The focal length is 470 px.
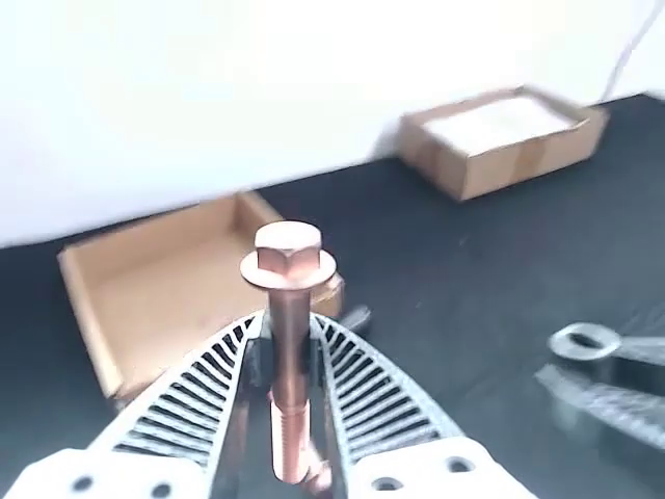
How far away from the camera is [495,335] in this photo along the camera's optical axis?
37.9 centimetres

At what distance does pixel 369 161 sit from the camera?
0.698 meters

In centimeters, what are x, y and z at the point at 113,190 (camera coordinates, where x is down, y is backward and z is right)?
(-6.8, -56.7, -26.6)

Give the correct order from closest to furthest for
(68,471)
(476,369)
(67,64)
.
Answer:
(68,471), (476,369), (67,64)

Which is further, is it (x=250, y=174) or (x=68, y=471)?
(x=250, y=174)

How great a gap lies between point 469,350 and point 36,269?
46.8 cm

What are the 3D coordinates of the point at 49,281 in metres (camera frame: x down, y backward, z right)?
(0.037, -0.506, -0.306)

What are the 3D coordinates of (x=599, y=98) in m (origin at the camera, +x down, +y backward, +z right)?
(-0.264, -0.837, 0.470)

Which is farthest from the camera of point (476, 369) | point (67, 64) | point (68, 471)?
point (67, 64)

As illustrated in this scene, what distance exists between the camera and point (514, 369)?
34.7 centimetres

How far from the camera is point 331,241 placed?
20.67 inches

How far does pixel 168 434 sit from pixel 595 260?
18.08 inches

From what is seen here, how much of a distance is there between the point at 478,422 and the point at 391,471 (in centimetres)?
26.5

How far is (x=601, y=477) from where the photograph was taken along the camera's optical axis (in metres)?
0.275

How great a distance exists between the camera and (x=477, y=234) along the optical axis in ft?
1.667

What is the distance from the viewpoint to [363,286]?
1.473 feet

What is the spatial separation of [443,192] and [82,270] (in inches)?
16.63

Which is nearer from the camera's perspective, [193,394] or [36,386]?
[193,394]

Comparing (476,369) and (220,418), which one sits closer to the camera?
(220,418)

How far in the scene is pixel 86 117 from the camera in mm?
515

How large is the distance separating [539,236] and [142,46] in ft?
1.534

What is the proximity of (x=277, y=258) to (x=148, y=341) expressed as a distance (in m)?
0.341

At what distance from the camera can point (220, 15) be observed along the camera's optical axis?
1.695 ft
